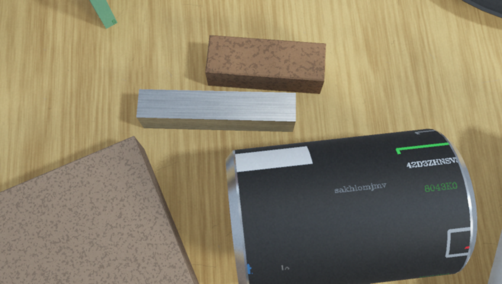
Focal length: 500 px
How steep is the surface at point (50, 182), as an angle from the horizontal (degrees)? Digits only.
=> 0
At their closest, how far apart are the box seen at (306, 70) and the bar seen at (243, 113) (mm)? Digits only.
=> 9
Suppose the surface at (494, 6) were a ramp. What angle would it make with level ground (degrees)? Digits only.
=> 30
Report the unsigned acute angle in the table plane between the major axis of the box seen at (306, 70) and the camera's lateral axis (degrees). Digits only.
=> 5
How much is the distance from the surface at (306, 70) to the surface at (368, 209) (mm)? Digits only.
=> 105
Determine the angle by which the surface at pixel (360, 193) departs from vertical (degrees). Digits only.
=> 89
